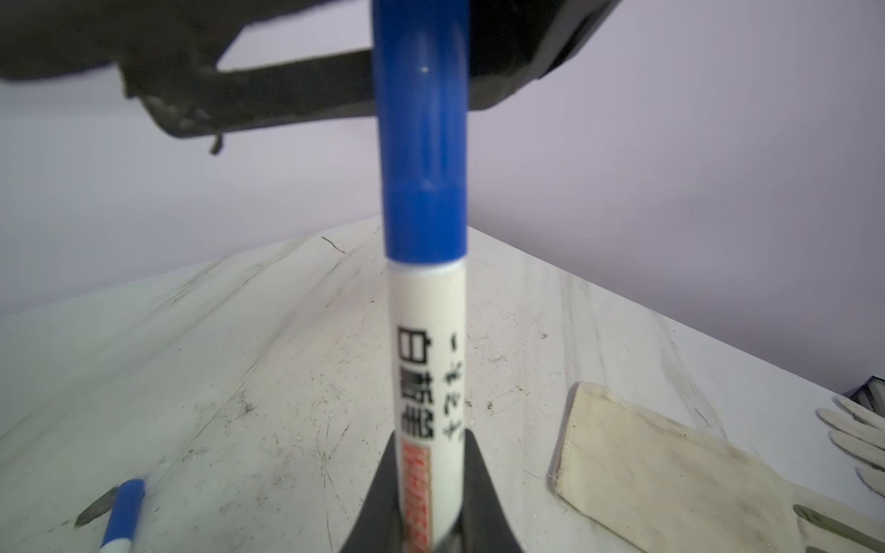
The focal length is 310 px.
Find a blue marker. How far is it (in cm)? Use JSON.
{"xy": [422, 367], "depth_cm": 5.0}
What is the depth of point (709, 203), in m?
0.452
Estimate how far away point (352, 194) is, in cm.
58.3
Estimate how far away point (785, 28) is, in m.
0.366
